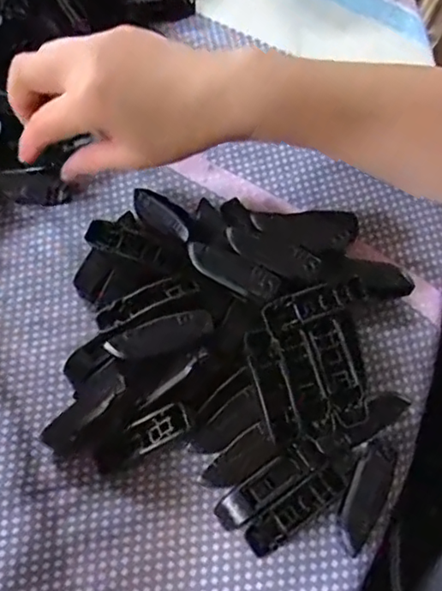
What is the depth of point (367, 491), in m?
0.290
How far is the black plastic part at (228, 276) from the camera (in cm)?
31.4
